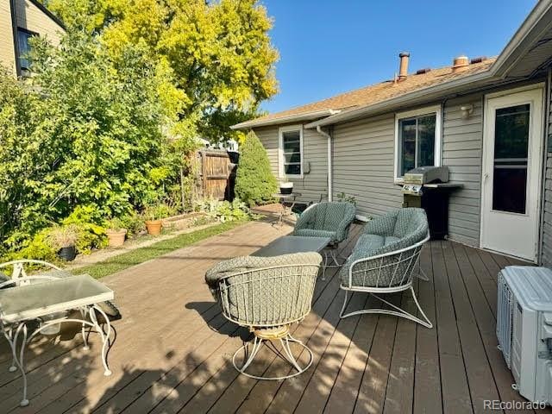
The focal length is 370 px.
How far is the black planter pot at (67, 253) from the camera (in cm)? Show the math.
Edges: (58, 253), (76, 253)
Actual size: about 26.7 cm
Size in pixels = 76 - 58 = 18 px
Distance = focal length * actual size / size in pixels = 370 * 26.7 / 18 = 548.8 cm
